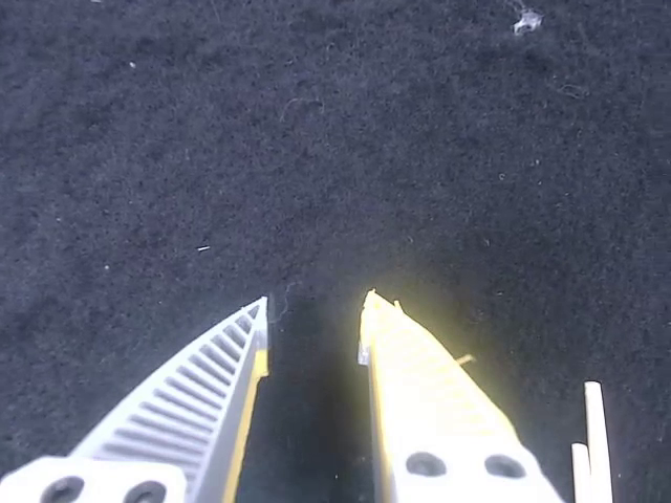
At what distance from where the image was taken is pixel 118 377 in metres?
0.132

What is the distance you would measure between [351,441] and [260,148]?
0.091 meters

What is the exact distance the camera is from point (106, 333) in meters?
0.131

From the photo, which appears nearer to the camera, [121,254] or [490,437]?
[490,437]

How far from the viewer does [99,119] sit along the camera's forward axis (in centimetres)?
13.0

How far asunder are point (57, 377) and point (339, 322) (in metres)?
0.079

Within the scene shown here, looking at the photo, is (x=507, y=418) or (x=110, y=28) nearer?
(x=110, y=28)

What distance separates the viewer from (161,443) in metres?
0.081

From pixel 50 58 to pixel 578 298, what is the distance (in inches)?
6.80

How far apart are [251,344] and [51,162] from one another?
75 millimetres

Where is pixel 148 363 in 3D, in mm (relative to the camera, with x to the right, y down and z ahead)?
(-49, 33, 134)

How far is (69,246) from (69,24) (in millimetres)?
60

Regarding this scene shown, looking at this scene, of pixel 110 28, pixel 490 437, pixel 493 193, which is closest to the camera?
pixel 490 437

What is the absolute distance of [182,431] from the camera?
3.31 inches

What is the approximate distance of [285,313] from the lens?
14.0 centimetres

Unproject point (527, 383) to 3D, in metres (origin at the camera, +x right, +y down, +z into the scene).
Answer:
(0.066, 0.044, 0.154)

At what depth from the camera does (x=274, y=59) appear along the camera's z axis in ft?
0.453

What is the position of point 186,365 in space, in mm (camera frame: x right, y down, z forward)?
(-29, 25, 101)

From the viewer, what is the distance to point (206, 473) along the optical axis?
3.01 inches

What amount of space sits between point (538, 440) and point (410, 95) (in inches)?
4.61

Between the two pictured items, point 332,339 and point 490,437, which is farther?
point 332,339

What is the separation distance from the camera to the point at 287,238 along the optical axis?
14.0 cm

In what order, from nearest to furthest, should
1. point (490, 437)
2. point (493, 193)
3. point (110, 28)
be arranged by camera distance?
point (490, 437) → point (110, 28) → point (493, 193)
